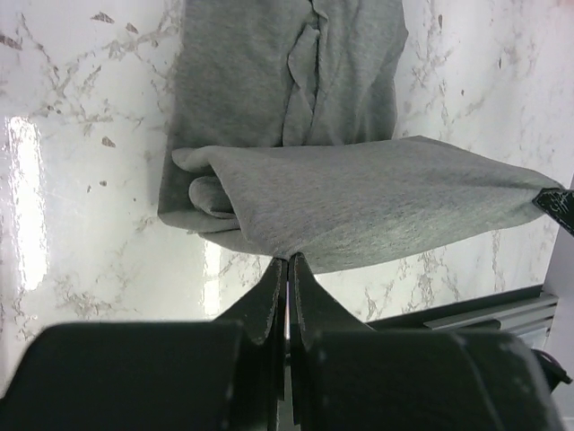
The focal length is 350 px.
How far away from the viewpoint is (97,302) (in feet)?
1.01

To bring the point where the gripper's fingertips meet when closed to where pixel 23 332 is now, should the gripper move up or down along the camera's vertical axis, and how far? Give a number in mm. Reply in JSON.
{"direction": "down", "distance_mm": 77}

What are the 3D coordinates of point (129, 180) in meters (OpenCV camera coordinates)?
(-0.137, -0.031, 0.296)

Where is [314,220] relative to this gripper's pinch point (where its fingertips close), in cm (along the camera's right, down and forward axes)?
(1.2, -1.7, 1.5)

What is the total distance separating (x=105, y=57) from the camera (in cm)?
26.7

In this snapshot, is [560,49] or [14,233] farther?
[560,49]

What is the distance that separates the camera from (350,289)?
44.5 centimetres

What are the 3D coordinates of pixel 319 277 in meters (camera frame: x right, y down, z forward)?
(0.033, 0.071, 0.417)

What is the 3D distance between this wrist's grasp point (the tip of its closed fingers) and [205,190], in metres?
0.15

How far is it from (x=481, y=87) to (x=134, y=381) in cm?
54.4

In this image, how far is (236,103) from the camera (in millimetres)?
319

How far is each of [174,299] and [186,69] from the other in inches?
8.31

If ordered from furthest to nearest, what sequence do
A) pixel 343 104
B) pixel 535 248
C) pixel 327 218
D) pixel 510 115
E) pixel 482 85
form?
pixel 535 248 > pixel 510 115 > pixel 482 85 > pixel 343 104 > pixel 327 218

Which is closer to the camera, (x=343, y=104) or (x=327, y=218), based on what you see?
(x=327, y=218)

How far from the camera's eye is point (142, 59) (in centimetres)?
27.9

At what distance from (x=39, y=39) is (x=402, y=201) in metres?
0.27

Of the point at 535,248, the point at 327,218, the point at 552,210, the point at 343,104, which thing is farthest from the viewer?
the point at 535,248

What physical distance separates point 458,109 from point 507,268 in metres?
0.32

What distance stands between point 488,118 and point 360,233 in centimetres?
42.3

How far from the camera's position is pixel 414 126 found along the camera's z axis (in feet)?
1.41

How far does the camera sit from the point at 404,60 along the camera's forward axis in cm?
39.7

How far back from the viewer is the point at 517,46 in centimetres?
48.1

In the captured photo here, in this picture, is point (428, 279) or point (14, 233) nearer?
point (14, 233)

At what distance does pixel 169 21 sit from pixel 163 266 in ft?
0.69

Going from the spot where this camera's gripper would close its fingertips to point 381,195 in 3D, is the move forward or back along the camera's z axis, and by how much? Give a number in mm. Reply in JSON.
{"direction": "forward", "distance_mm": 41}

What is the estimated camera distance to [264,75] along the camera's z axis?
1.067 feet

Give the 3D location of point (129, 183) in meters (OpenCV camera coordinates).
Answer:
(-0.137, -0.028, 0.297)
